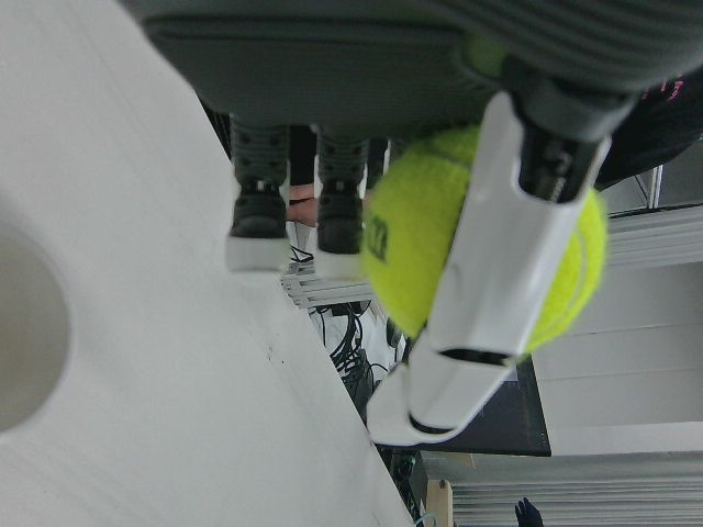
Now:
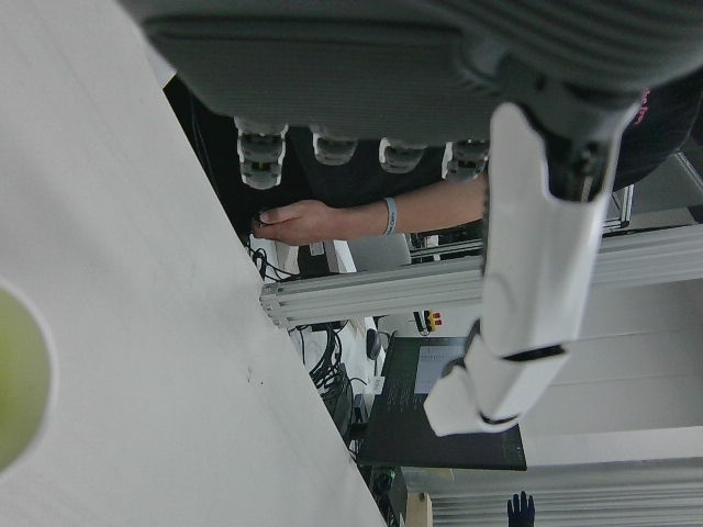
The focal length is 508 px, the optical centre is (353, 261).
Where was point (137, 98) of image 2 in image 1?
[158, 70]
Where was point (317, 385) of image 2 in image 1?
[338, 369]
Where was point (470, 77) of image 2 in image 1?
on the gripper
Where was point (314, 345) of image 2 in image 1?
[335, 329]
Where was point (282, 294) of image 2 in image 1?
[303, 274]
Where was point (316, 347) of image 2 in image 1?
[337, 331]
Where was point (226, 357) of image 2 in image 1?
[247, 334]
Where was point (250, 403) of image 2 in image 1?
[271, 381]
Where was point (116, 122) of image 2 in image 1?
[137, 94]
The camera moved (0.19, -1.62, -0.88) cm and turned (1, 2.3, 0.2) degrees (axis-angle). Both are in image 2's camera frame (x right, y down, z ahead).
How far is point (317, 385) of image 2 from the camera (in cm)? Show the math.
Same point in image 1: (338, 369)
Lens distortion: small
Corrected for the turn = (338, 369) rotated by (-1, -2.3, -0.2) degrees = (318, 379)
Parallax in y = 379 - 385 = -6 px, too small to triangulate
Depth ≈ 101.2 cm
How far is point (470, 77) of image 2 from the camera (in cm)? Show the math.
Same point in image 1: it moves with the camera, so can't triangulate
Depth ≈ 8.0 cm
